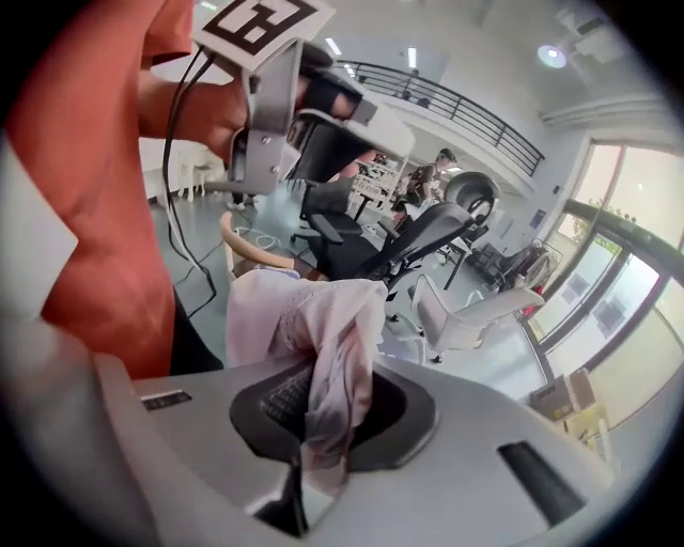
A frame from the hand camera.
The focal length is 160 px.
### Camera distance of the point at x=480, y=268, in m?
About 3.822 m

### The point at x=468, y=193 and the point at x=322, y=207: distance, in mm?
About 1408 mm

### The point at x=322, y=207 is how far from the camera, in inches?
About 65.0 in

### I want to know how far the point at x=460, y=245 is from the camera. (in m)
About 1.413 m

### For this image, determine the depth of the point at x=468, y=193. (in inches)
About 19.0 in

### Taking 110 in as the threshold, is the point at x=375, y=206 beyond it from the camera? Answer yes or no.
Yes

